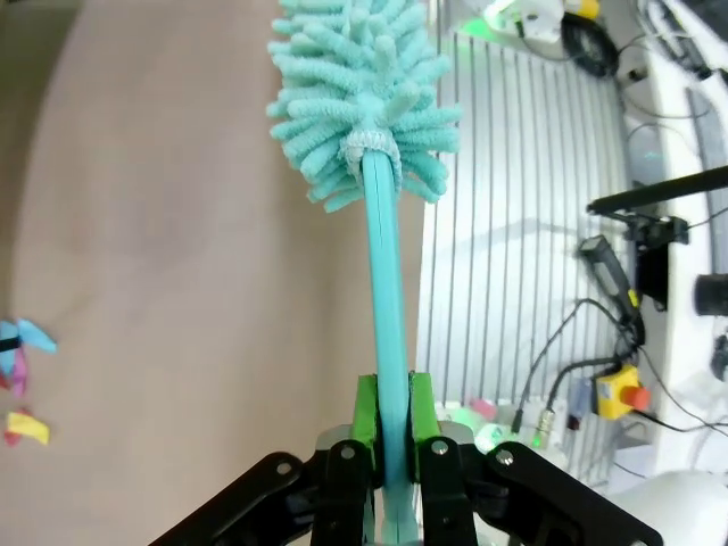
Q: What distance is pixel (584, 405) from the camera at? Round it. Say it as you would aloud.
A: Sixty-three centimetres.
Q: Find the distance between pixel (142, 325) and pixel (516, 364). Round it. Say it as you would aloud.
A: Fifty-one centimetres.
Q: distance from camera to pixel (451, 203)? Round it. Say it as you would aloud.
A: Fifty-eight centimetres.
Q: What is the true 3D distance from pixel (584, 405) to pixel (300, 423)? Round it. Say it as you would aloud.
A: Fifty-one centimetres.
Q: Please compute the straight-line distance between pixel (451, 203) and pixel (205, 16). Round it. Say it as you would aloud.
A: Forty-one centimetres.
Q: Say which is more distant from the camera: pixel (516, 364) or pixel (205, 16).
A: Pixel (516, 364).
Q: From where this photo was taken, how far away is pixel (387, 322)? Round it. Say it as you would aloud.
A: Thirteen centimetres.
